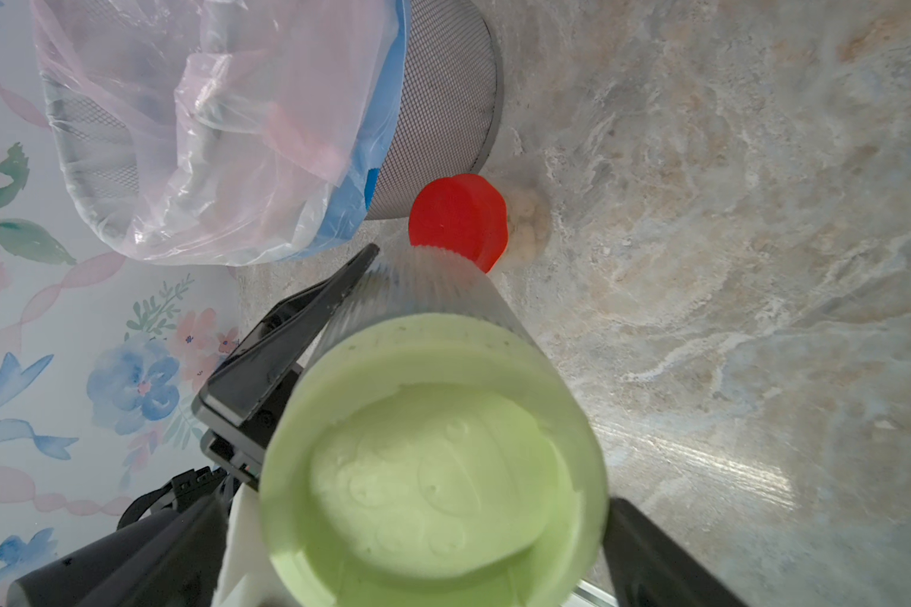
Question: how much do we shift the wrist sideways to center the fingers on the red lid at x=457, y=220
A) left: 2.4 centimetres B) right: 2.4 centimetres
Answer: B

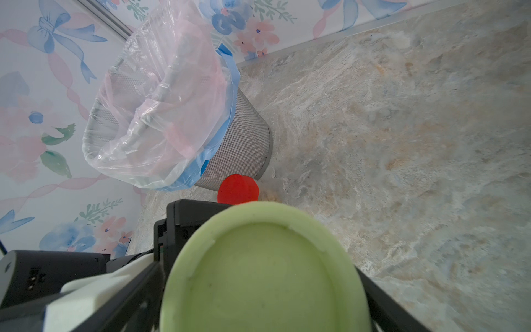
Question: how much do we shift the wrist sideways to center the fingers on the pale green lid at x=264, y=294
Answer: Right: 0.4 centimetres

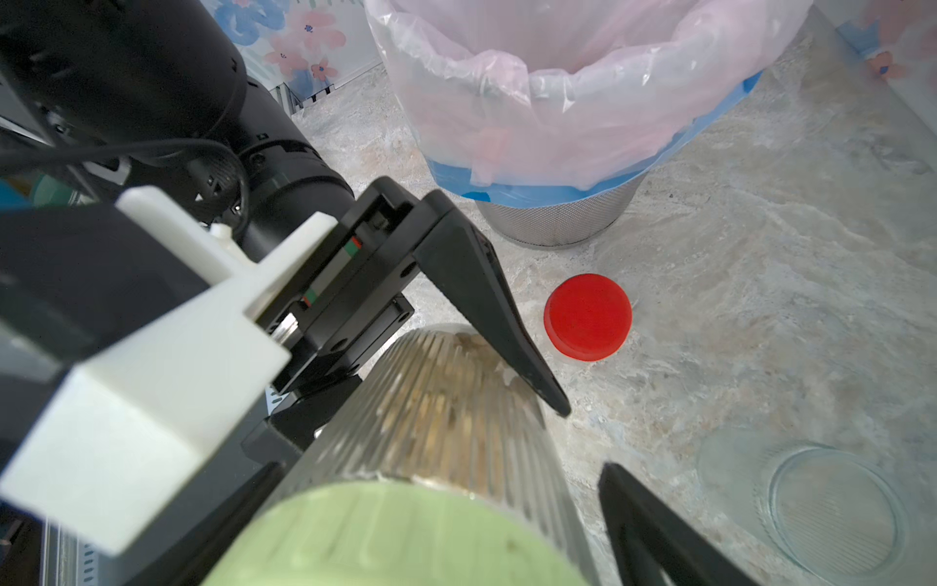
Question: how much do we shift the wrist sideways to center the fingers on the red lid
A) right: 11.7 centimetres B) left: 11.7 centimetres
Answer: A

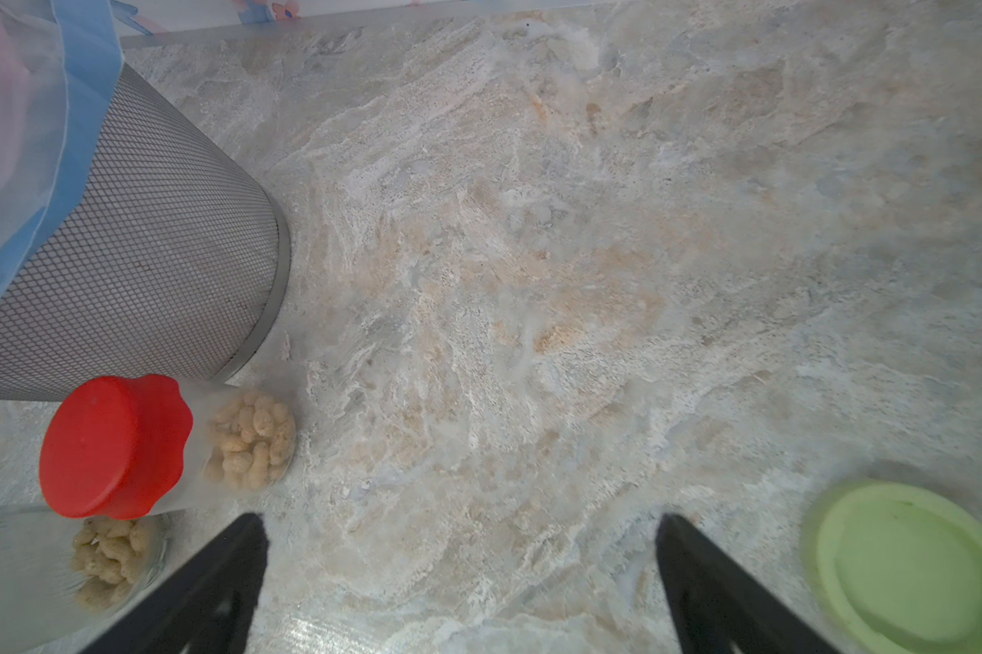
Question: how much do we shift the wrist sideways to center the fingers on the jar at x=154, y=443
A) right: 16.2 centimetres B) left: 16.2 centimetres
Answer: B

